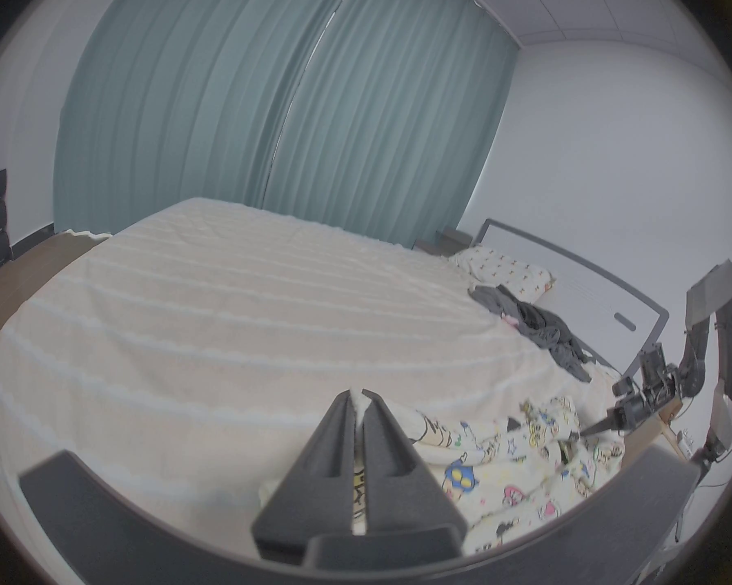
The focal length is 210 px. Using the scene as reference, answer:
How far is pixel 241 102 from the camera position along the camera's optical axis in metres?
0.814

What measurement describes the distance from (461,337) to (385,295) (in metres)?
0.220

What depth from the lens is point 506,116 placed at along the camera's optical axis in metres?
1.372

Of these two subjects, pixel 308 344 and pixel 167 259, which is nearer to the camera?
pixel 308 344

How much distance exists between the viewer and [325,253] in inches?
27.48

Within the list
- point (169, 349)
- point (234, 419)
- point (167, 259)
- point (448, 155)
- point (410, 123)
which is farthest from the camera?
point (448, 155)

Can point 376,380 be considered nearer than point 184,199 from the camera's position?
Yes

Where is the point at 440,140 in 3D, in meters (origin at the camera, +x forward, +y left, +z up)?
(1.397, -0.604, 1.197)

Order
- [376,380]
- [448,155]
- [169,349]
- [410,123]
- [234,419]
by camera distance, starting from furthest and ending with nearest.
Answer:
[448,155] > [410,123] > [376,380] > [169,349] > [234,419]

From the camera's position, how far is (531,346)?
1.992 feet

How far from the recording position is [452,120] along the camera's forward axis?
131.7 centimetres

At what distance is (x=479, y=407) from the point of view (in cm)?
29.3

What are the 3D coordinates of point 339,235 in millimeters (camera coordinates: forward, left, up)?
(1013, 128, 280)

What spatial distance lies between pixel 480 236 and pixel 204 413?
1964 millimetres

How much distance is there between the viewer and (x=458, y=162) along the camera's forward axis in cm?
157.2

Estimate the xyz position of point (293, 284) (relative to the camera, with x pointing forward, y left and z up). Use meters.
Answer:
(0.437, 0.155, 0.017)

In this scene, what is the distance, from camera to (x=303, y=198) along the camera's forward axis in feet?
4.128

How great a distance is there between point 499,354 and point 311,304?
46.8cm

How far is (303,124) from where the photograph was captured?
1.013 meters

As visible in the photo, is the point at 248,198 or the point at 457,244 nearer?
the point at 248,198

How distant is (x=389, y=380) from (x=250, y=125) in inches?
56.32

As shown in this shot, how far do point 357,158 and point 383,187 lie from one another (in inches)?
12.03

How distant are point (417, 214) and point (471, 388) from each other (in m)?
1.568
